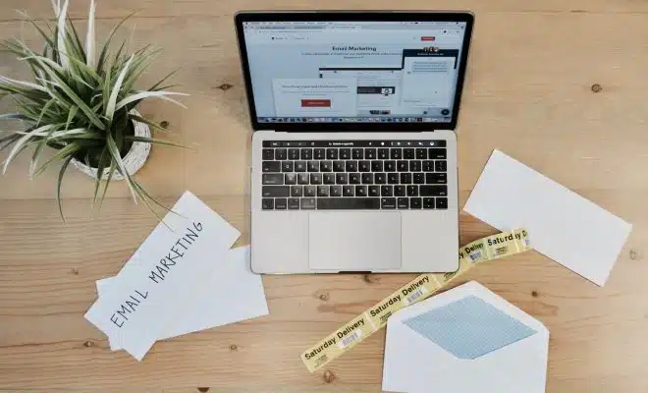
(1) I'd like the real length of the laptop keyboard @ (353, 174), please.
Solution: 27 centimeters
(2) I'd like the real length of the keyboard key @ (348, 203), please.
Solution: 9 centimeters
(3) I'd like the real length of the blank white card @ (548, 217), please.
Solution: 23 centimeters
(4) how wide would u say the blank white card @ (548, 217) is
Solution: 10 centimeters
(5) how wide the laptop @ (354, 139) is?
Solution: 29 centimeters
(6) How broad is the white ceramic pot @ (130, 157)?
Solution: 11 centimeters
